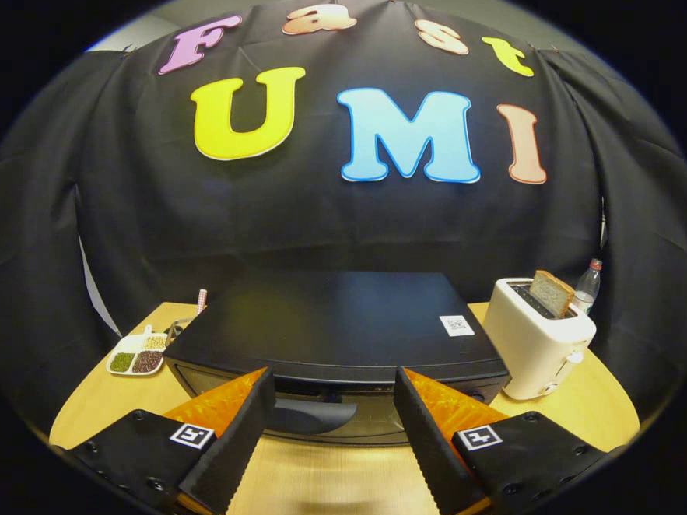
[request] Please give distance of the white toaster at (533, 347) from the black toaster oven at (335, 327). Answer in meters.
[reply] ~0.296 m
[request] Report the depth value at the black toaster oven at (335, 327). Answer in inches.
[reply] ~9.4 in
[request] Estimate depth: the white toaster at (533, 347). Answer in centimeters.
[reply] ~27.3 cm
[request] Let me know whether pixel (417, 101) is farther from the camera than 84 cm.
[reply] No
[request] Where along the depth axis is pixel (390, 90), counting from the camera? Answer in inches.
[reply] ~21.2 in
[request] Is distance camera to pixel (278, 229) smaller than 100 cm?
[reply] Yes
